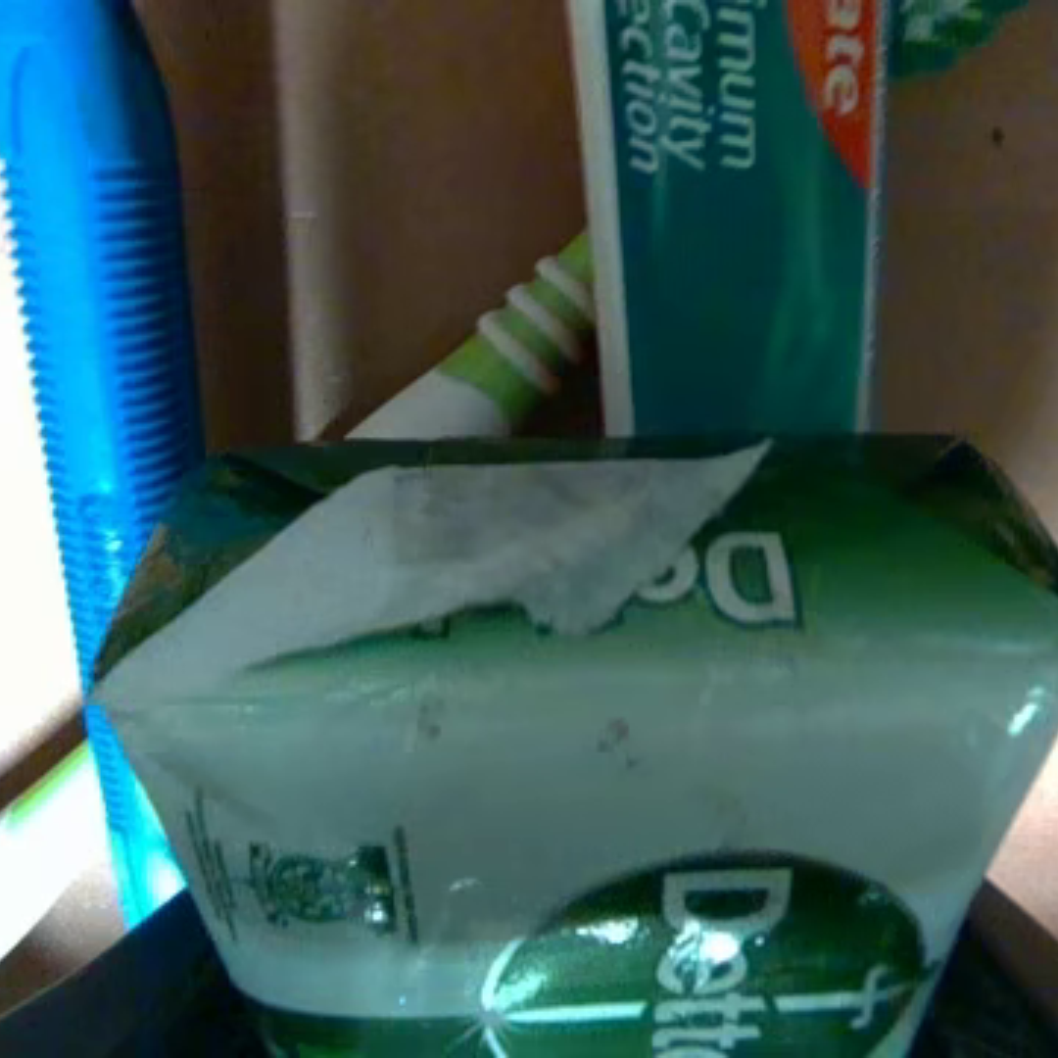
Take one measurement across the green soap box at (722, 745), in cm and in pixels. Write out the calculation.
True size: about 5.3 cm
Opposite edges: (130, 745), (1053, 745)
Size in the image = 1053 - 130 = 923 px
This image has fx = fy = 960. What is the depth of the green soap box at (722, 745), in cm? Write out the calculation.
Distance from the camera = focal length * true size / size in the image = 960 * 5.3 / 923 = 5.5 cm
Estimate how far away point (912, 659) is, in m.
0.054
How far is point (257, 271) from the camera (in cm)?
8.6
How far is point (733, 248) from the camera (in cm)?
6.7
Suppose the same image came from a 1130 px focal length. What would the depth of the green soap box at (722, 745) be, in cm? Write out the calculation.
Distance from the camera = focal length * true size / size in the image = 1130 * 5.3 / 923 = 6.5 cm
